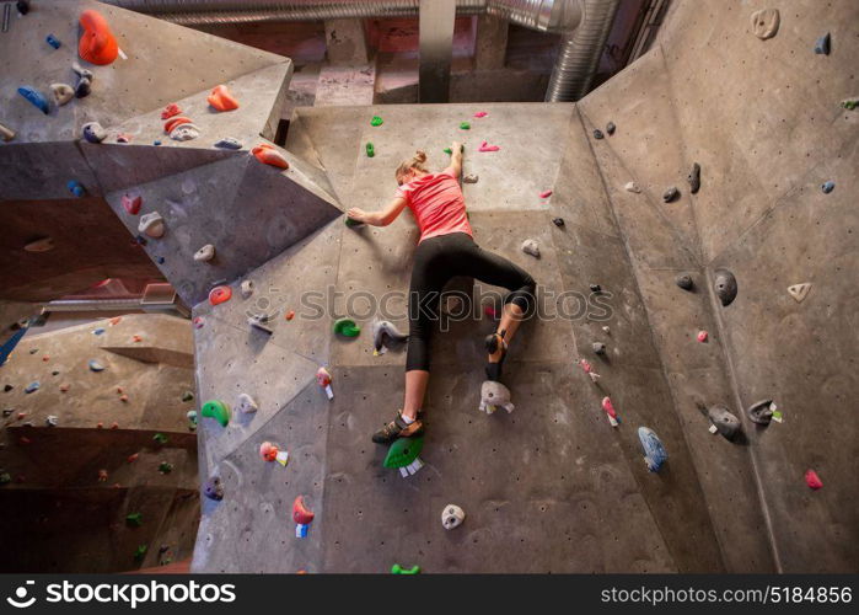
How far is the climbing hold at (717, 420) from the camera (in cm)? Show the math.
Opposite edges: (698, 409), (743, 429)
Real size: about 32.3 cm
Size in pixels = sqrt((743 - 698)^2 + (429 - 409)^2) = 49 px
Focal length: about 420 px
Distance from the camera = focal length * real size / size in pixels = 420 * 32.3 / 49 = 276.9 cm
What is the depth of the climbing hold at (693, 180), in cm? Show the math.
Opposite edges: (694, 162), (693, 194)
Real size: about 25.1 cm
Size in pixels = sqrt((694 - 693)^2 + (194 - 162)^2) = 32 px
Distance from the camera = focal length * real size / size in pixels = 420 * 25.1 / 32 = 329.4 cm
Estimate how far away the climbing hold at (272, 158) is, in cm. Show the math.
Opposite edges: (258, 144), (283, 170)
Real size: about 28.0 cm
Size in pixels = sqrt((283 - 258)^2 + (170 - 144)^2) = 36 px
Distance from the camera = focal length * real size / size in pixels = 420 * 28.0 / 36 = 326.7 cm
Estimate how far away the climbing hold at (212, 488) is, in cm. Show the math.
Opposite edges: (213, 476), (213, 500)
Real size: about 16.3 cm
Size in pixels = 500 - 476 = 24 px
Distance from the camera = focal length * real size / size in pixels = 420 * 16.3 / 24 = 285.2 cm
